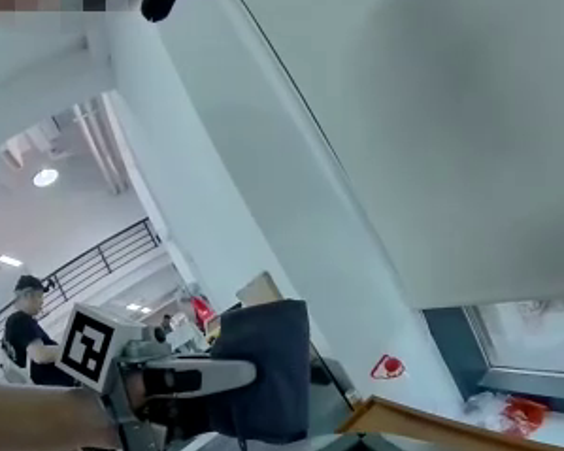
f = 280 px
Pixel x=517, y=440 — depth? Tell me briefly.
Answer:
19.5 centimeters, roughly.
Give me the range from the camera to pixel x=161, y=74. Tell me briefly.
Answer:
I'd estimate 76.0 centimeters.
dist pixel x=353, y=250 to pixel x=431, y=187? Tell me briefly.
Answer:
roughly 23.4 centimeters
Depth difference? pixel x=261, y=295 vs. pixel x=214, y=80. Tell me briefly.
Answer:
10.2 centimeters behind.
